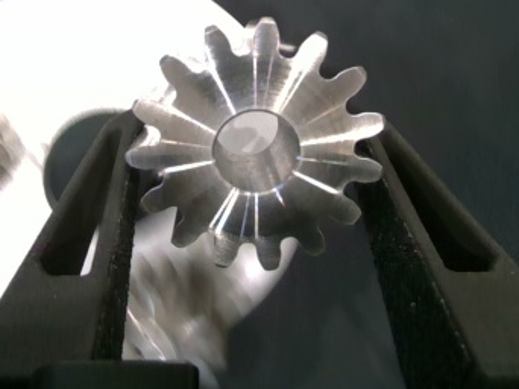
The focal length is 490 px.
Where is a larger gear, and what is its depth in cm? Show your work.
Position in the image: (254, 192)
Edge pixels: (248, 242), (263, 18)
Apparent size = sqrt((263 - 248)^2 + (242 - 18)^2) = 225 px
Physical size: about 4.3 cm
Distance = focal length * physical size / apparent size = 490 * 4.3 / 225 = 9.4 cm
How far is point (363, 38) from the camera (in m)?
0.170
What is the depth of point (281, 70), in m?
0.093
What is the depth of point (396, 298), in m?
0.090
